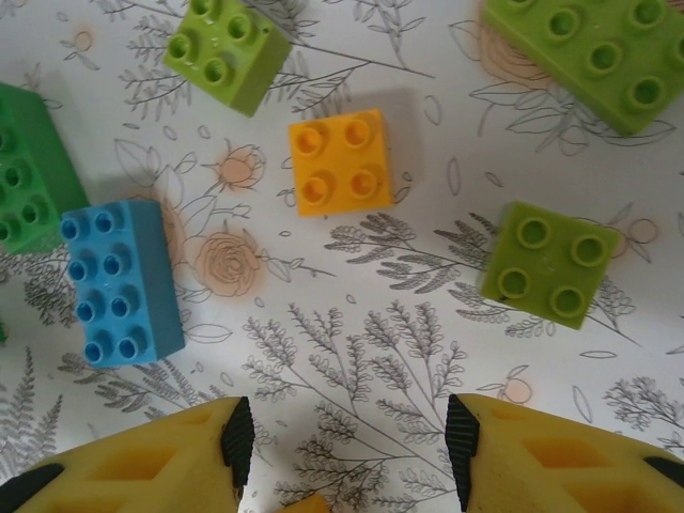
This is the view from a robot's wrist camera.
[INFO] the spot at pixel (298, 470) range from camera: 17.1cm
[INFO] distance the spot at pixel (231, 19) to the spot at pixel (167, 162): 6.5cm
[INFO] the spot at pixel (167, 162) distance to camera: 17.2cm
